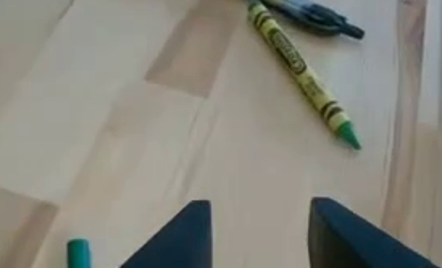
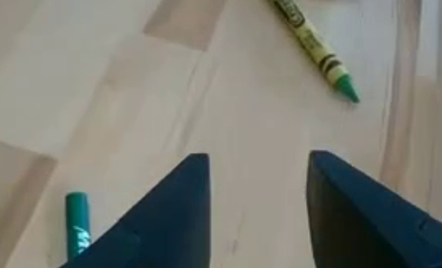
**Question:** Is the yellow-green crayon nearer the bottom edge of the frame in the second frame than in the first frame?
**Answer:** No

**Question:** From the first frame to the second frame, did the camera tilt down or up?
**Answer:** Down

